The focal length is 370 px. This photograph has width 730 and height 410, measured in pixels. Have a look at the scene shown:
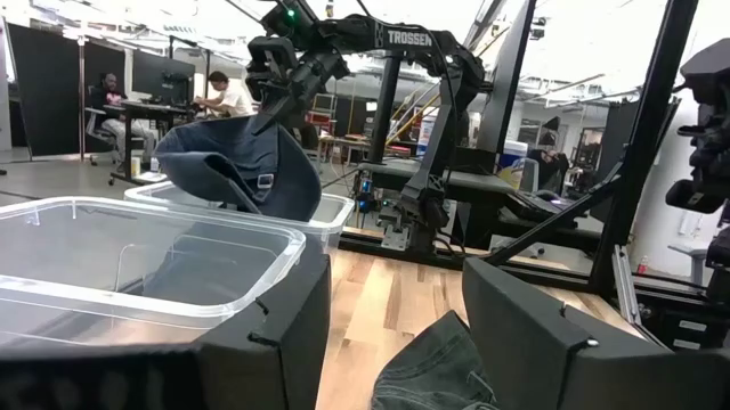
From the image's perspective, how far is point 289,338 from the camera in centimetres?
6.4

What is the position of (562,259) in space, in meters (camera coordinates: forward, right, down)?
(0.765, 0.405, 0.107)

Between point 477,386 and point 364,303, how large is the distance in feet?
0.709

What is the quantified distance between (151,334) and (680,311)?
0.771 m

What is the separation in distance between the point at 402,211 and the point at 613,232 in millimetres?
379

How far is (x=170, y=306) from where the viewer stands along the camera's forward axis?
217 millimetres

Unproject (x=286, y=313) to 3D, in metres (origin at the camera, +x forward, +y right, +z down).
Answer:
(0.069, -0.015, 0.020)

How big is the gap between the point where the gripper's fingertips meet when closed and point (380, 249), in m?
0.613

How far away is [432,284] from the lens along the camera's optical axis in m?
0.621

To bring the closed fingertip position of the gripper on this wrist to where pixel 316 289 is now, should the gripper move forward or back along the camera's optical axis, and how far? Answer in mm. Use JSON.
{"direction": "back", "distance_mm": 27}

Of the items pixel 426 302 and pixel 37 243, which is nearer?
pixel 37 243

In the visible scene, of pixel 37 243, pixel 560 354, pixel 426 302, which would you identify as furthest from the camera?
pixel 426 302

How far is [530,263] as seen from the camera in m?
0.718

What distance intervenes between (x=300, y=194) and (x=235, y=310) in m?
0.288

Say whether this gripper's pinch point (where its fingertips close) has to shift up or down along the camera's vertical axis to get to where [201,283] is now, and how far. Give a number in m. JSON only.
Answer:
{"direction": "down", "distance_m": 0.070}

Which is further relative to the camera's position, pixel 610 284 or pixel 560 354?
pixel 610 284

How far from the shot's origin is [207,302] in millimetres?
433

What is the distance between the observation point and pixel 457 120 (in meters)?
0.701

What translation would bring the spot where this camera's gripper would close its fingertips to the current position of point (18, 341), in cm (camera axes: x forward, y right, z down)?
(13.6, -24.5, 7.1)

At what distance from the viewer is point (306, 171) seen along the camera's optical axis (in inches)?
19.38

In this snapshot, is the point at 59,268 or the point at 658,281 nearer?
the point at 59,268

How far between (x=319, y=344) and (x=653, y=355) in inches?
2.57

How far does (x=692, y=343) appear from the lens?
62.2 cm

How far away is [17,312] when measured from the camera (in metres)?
0.230

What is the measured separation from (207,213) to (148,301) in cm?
21.0

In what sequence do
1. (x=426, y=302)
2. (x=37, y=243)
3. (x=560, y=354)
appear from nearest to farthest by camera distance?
(x=560, y=354) → (x=37, y=243) → (x=426, y=302)

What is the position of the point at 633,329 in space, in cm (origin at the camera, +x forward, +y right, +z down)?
(54.5, 39.5, 18.2)
